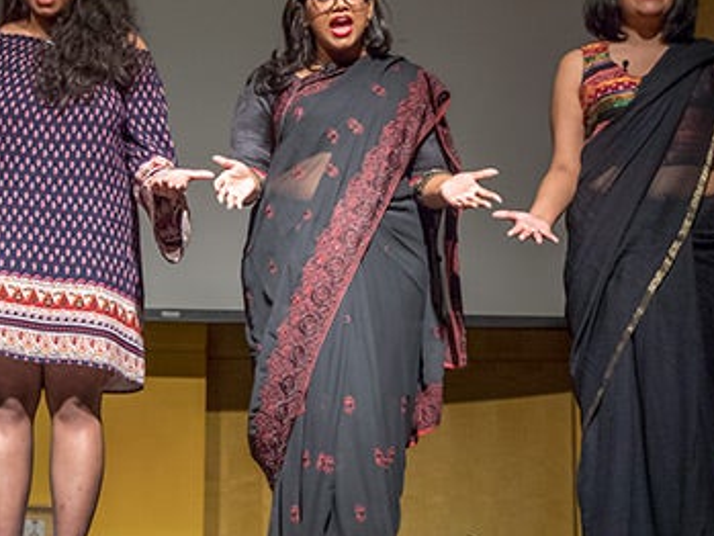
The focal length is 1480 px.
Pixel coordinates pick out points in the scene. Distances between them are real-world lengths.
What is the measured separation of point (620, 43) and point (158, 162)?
1.01 metres

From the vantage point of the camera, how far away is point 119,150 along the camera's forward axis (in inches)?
114

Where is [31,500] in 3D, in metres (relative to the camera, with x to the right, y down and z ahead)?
(-1.00, 0.71, 4.48)

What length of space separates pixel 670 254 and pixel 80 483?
3.99 ft

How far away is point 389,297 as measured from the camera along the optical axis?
113 inches

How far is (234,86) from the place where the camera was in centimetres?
449

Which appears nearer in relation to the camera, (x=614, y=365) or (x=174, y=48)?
(x=614, y=365)

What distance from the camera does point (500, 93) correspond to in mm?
4520

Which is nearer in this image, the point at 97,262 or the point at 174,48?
the point at 97,262

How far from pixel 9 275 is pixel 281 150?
60 centimetres

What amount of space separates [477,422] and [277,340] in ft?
6.54

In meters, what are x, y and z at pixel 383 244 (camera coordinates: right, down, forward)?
(0.05, -0.05, 2.87)

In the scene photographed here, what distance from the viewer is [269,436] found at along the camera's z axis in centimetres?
282

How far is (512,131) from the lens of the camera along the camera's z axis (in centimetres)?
451

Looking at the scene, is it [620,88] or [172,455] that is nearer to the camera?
[620,88]

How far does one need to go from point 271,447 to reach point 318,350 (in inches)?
8.1

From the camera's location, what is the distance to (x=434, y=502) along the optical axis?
4.70m

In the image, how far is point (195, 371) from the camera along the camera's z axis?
463 centimetres

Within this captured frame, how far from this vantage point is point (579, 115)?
307 centimetres

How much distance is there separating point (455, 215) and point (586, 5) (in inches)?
22.4

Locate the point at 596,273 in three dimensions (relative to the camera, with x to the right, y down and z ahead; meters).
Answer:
(0.46, 0.01, 2.94)
